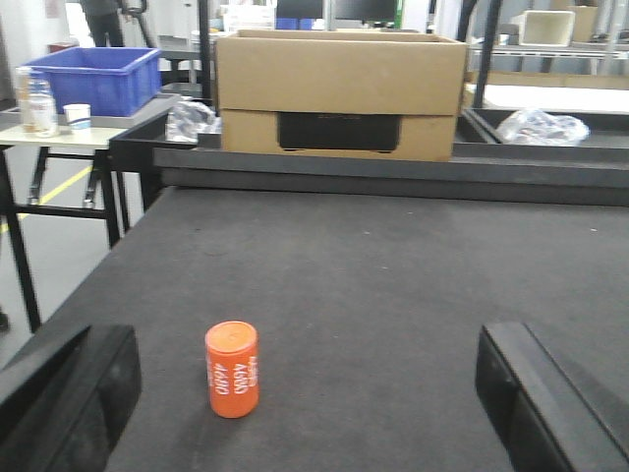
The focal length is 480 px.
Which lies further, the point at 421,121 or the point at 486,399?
the point at 421,121

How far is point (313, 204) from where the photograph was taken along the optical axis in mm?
940

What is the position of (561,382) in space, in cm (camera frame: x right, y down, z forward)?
(4.6, 3.0, 8.9)

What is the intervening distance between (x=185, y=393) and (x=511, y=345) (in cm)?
45.4

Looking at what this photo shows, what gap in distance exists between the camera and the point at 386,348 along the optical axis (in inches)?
22.15

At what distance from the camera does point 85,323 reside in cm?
59.9

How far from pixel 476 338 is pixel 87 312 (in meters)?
0.478

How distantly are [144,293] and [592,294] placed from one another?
2.007 ft

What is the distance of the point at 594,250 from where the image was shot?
0.796 metres

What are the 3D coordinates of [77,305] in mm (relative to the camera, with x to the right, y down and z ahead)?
(-295, 118, 636)

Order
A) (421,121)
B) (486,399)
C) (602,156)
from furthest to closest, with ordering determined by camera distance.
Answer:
(602,156) > (421,121) > (486,399)

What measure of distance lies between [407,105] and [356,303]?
45.4cm

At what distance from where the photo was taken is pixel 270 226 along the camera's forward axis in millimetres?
845

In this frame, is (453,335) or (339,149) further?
(339,149)

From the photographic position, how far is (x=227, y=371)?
0.442 m

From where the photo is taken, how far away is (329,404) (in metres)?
0.484

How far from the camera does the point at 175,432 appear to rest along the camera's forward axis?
452mm

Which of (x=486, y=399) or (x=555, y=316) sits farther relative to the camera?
(x=555, y=316)

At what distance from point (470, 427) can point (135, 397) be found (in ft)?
1.427

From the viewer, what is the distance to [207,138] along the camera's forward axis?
1.212 meters

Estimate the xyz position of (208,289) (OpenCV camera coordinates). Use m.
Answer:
(-0.131, 0.103, 0.667)

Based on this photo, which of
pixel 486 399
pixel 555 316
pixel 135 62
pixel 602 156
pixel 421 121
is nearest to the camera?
pixel 486 399

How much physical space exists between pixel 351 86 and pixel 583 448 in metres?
0.888
